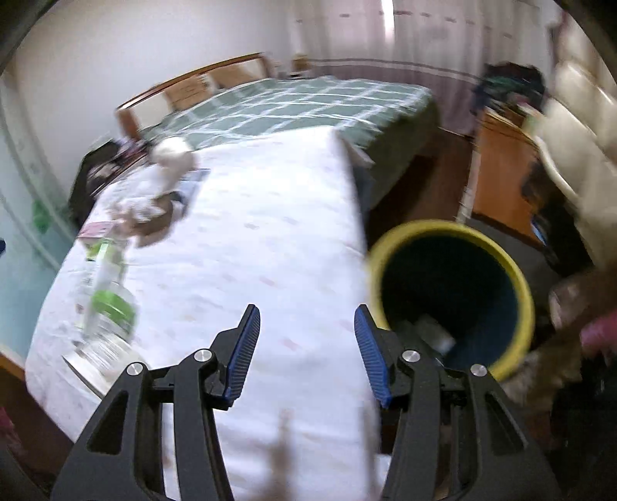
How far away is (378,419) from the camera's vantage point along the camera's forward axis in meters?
0.133

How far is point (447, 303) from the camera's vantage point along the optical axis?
36.8 centimetres

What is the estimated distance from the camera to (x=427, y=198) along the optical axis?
147.1 cm

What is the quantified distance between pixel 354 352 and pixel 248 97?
2342mm

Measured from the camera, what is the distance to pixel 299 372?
16.1 centimetres

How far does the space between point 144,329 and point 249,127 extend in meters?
1.193

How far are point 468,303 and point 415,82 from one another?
2.769 metres

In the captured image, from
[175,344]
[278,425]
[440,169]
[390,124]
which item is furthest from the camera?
[440,169]

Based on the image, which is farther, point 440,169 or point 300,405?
point 440,169

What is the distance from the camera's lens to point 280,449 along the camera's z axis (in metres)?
0.122

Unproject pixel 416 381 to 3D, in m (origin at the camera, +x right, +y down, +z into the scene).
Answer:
(0.034, 0.041, 0.061)

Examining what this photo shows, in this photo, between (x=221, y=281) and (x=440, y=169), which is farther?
(x=440, y=169)

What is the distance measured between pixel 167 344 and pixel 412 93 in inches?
75.14

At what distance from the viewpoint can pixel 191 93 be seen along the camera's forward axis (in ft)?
5.741

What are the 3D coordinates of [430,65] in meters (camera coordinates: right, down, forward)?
(1.354, -2.043, 1.718)

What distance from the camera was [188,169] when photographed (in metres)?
0.402

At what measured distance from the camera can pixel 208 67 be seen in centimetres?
184.5

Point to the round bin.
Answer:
[513, 278]
